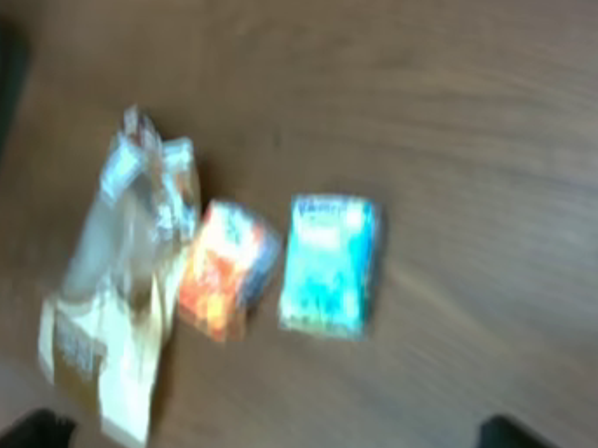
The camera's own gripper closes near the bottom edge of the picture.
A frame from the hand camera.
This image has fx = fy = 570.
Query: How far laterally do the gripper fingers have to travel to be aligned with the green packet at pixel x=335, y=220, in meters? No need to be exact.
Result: 0.03 meters to the right.
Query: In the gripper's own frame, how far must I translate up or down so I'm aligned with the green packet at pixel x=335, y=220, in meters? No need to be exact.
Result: 0.06 meters down.
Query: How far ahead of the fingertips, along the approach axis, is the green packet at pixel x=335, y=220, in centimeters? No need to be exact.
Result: 24 centimeters.
